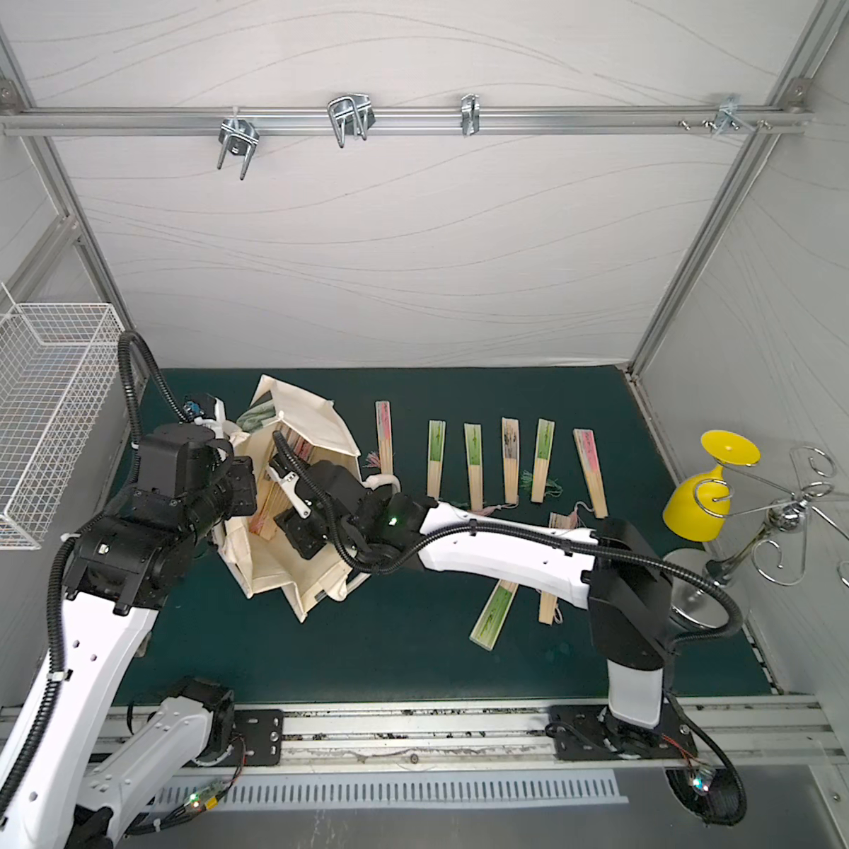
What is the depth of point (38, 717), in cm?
37.9
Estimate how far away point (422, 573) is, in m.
0.585
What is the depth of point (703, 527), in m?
0.832
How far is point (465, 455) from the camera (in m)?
1.080
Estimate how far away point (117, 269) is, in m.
1.055
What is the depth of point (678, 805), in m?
0.706
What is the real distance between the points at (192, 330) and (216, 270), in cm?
18.2
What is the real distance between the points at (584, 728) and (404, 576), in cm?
42.4
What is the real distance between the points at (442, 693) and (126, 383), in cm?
65.2
